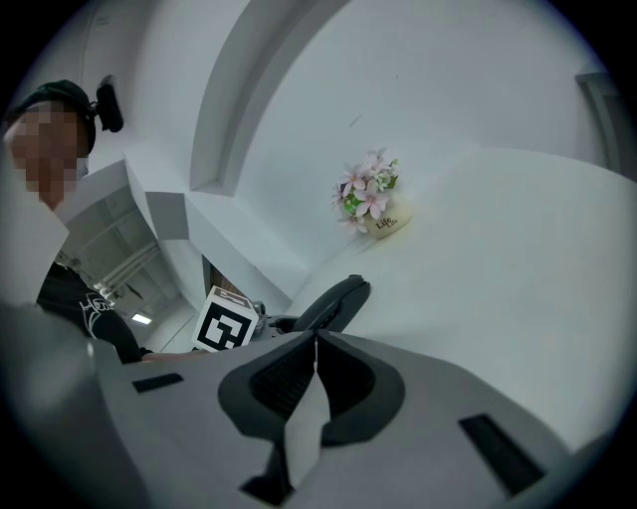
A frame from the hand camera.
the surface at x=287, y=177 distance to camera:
51.0 centimetres.
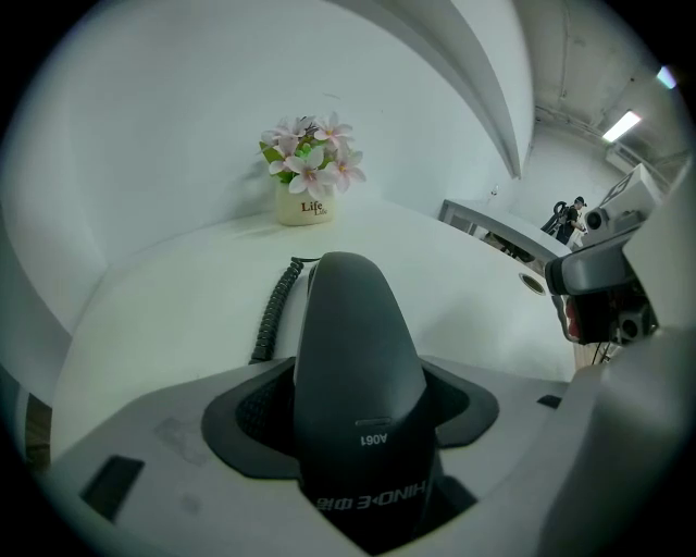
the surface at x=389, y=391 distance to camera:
6.5 centimetres.
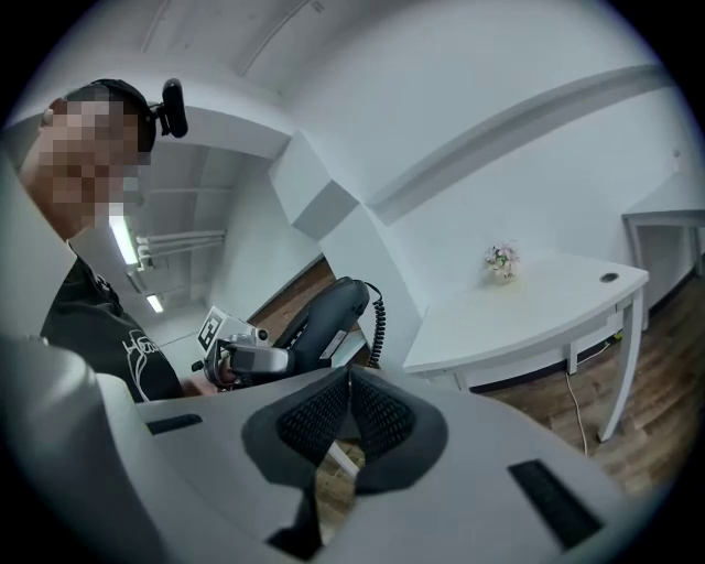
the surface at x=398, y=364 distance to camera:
93.5 centimetres.
